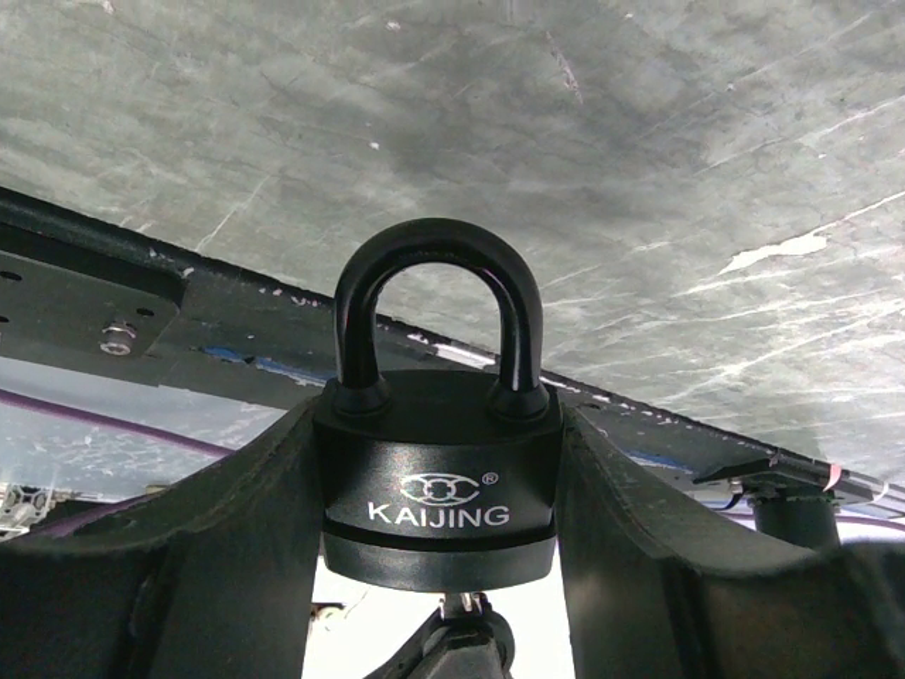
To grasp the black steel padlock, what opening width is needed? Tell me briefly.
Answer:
Something like 2.1 inches.
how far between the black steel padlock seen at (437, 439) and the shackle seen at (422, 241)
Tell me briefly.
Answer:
About 1.6 inches, straight-line.
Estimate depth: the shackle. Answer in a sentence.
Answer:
The depth is 4.5 inches.
